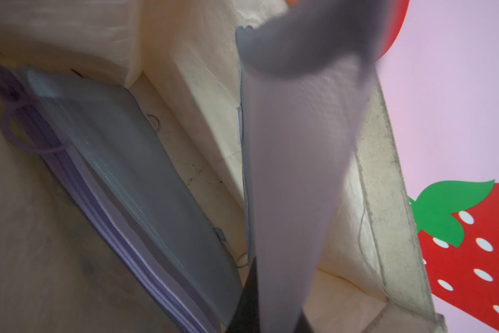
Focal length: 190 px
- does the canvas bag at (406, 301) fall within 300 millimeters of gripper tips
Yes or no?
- Yes.
